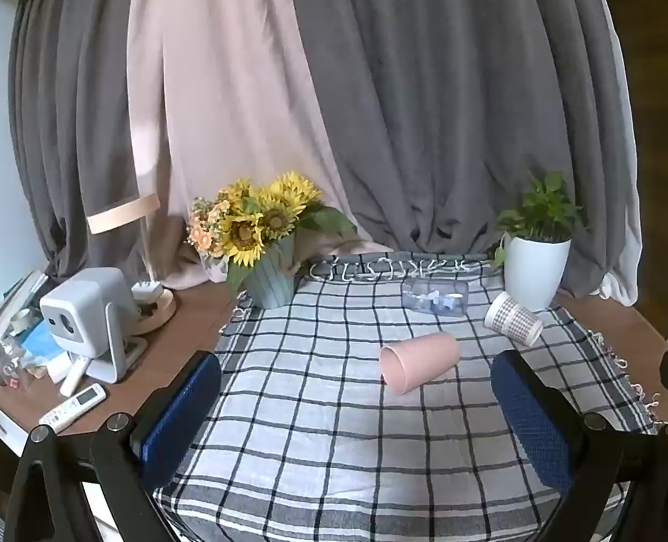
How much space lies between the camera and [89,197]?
69.8cm

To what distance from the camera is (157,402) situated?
0.08m

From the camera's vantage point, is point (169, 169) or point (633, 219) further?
point (169, 169)

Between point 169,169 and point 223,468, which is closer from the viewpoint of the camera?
point 223,468

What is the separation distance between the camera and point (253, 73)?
23.48 inches

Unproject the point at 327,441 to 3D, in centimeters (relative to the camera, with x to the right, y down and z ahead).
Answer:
(-1.1, 21.8, 37.9)

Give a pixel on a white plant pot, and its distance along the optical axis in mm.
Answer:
[535,271], 523 mm

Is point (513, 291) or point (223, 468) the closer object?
point (223, 468)

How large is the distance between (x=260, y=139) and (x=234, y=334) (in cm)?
41.9

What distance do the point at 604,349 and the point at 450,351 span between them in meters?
0.30

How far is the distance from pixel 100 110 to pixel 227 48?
0.40 meters

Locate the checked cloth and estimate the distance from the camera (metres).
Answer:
[339, 458], 0.353 metres

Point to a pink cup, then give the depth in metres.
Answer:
(420,360), 0.421 metres

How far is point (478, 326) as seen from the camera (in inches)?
21.72

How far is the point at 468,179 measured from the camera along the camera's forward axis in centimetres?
60.8

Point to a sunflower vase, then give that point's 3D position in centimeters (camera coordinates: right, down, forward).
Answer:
(268,279), at (-13.4, 1.8, 65.6)

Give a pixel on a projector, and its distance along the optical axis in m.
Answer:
(87, 319), 0.431 m

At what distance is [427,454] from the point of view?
13.37 inches

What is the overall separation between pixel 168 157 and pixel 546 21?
0.93 metres

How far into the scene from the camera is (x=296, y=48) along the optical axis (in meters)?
0.61

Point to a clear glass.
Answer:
(435, 298)

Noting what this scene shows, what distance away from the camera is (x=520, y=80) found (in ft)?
1.61

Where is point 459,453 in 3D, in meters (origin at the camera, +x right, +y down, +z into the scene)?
(0.147, 0.222, 0.330)
